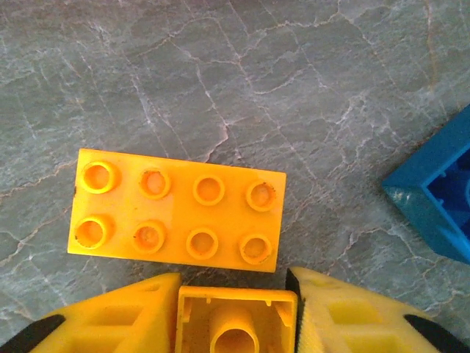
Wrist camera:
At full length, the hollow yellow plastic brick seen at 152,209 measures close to 63 mm.
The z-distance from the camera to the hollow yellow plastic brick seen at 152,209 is 87 mm.
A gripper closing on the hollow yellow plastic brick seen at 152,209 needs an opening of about 31 mm.
